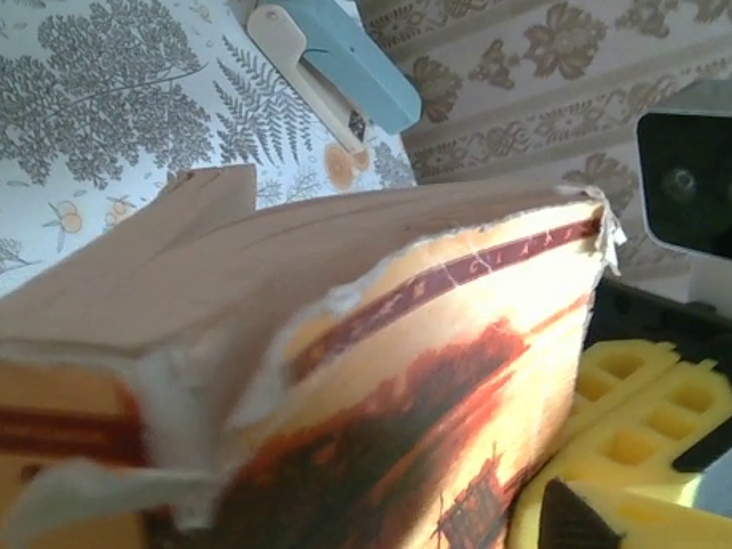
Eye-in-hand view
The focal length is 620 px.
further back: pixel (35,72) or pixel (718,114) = Pixel (35,72).
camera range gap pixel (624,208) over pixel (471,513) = 50 cm.
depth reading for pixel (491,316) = 9 cm.
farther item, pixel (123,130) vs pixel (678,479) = Pixel (123,130).
